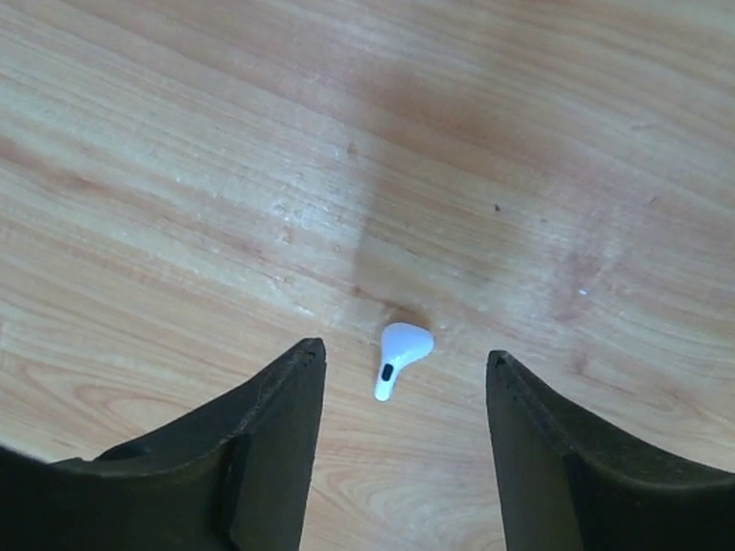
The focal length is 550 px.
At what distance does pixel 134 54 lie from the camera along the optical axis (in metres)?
0.156

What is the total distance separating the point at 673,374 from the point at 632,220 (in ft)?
0.186

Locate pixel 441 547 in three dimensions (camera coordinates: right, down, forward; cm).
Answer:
(3.1, 11.2, 21.9)

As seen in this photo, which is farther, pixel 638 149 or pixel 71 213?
pixel 71 213

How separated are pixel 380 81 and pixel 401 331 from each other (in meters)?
0.074

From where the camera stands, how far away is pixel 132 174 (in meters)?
0.171

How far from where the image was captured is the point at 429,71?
14.5 cm

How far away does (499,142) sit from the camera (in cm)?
14.9

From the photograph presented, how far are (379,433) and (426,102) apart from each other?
117 millimetres

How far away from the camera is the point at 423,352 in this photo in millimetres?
173

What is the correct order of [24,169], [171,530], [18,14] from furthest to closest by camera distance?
[24,169], [18,14], [171,530]

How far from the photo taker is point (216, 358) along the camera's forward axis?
0.196m

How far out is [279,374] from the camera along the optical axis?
117 millimetres

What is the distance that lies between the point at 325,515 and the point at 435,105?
16.6 cm

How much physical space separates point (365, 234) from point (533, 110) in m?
0.060

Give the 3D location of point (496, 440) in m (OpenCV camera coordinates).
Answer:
(0.030, 0.038, 0.123)

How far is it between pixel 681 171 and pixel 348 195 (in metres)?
0.094

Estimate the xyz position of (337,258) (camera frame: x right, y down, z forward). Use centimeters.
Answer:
(-0.9, -0.5, 17.2)

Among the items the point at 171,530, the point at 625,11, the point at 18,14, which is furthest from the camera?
the point at 18,14

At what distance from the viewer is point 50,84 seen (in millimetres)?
163

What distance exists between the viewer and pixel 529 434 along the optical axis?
0.089m

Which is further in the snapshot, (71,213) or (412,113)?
(71,213)
